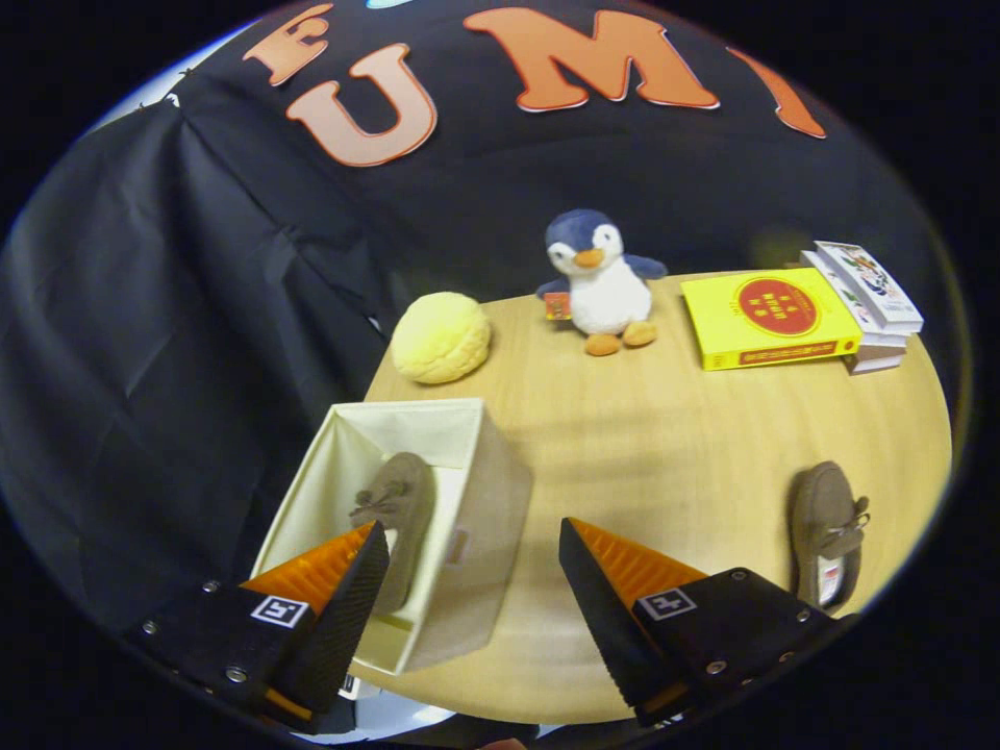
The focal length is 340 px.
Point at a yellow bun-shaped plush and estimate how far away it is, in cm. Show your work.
Location: (442, 334)
Opposite edges: (391, 343), (489, 331)
Span in pixels = sqrt((489 - 391)**2 + (343 - 331)**2) = 99 px
Actual span ~ 14.8 cm
Distance from the camera = focal length * actual span / span in pixels = 340 * 14.8 / 99 = 50.8 cm
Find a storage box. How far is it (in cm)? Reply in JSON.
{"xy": [442, 626], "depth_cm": 18.6}
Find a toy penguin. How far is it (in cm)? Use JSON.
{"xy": [603, 284], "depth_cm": 40.5}
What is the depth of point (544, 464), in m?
0.40
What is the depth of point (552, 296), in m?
0.46
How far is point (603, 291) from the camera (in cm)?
40.9
